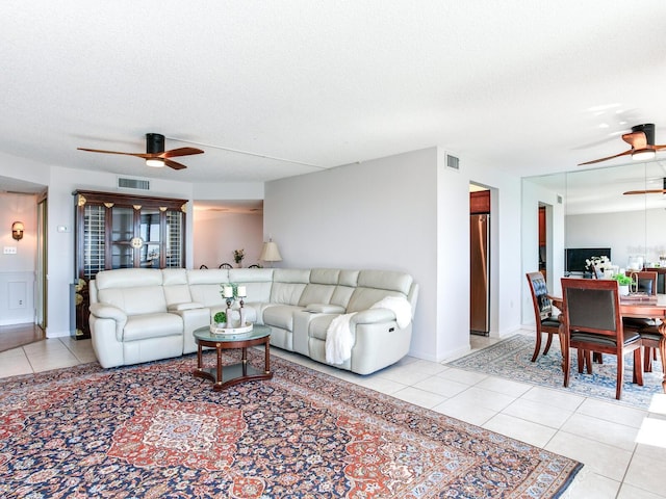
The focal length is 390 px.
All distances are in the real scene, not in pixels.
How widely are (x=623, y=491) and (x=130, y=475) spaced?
2630 mm

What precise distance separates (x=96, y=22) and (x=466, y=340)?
15.4 feet

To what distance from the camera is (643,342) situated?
3.55 meters

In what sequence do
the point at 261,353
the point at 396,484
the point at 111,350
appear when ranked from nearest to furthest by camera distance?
1. the point at 396,484
2. the point at 111,350
3. the point at 261,353

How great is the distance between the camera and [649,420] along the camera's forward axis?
287 cm

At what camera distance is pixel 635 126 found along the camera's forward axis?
3660mm

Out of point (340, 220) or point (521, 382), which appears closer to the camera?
point (521, 382)

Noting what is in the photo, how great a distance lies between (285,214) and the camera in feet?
21.7

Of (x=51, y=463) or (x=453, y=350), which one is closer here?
(x=51, y=463)

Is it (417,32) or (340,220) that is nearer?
(417,32)

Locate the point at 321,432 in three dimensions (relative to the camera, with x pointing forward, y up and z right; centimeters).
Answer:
(267, -125, -8)

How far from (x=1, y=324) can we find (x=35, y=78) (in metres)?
5.66

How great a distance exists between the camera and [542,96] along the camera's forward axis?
9.87 ft

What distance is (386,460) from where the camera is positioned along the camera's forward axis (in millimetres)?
2332

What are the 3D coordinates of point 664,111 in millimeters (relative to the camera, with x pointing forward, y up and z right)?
(3312, 1160, 2789)

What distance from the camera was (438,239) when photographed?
4.45 m

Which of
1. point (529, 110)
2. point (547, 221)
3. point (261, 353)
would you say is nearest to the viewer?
point (529, 110)

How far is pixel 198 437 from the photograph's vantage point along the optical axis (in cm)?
262

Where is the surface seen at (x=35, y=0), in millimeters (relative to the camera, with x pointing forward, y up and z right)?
(1855, 1175, -1400)

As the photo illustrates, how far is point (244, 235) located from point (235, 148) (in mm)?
5310

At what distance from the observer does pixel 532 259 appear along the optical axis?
627 centimetres

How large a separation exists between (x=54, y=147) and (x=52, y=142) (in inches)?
8.2

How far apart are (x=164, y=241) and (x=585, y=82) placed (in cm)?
587
